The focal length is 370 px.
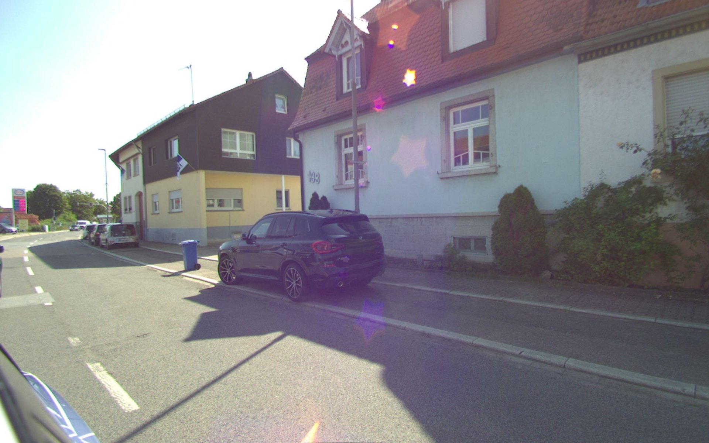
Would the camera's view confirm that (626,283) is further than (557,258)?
No

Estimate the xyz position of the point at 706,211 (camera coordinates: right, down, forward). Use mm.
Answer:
(5669, -135, 5838)

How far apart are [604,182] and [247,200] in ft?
65.4

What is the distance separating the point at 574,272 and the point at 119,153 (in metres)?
33.7

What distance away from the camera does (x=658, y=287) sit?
6506 millimetres

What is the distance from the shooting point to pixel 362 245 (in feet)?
22.0

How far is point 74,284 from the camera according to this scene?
32.1 ft

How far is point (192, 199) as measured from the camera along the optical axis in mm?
20937

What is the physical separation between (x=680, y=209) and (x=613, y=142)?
1562 mm

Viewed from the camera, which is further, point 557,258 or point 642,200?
point 557,258

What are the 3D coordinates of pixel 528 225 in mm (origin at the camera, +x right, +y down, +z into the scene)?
(3618, 100, 7442)

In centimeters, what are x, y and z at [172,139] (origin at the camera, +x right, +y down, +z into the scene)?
(-1119, -497, 2334)

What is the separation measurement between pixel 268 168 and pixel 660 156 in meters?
19.7

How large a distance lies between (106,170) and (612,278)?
4090 cm

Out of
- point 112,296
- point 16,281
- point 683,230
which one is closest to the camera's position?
point 683,230

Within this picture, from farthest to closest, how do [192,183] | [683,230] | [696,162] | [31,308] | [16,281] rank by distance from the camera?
[192,183] > [16,281] > [31,308] > [683,230] > [696,162]

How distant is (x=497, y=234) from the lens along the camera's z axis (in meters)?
8.16

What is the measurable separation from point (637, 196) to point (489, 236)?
2.95m

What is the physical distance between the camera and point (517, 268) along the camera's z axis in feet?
25.2

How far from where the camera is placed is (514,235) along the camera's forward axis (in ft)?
25.1

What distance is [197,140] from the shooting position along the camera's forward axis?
796 inches

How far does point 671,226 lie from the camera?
6440 mm

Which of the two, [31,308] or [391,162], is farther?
[391,162]
